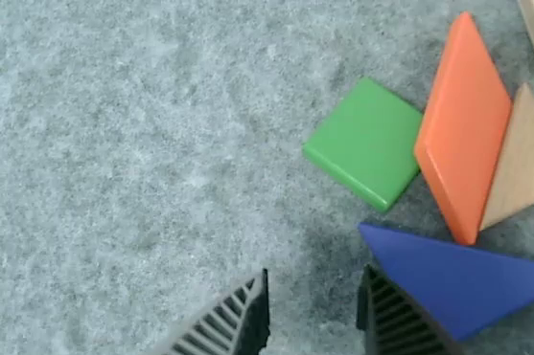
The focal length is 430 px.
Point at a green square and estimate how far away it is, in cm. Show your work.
Position in the image: (363, 143)
Endpoints: (342, 183), (406, 99)
Apparent size = √((406 − 342)² + (183 − 99)²) = 106 px
True size ≈ 3.2 cm
Depth = focal length × true size ÷ apparent size = 430 × 3.2 ÷ 106 = 13.0 cm
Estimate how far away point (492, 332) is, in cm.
12.8
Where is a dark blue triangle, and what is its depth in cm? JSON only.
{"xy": [470, 282], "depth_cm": 12.1}
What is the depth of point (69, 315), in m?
0.162
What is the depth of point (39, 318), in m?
0.165
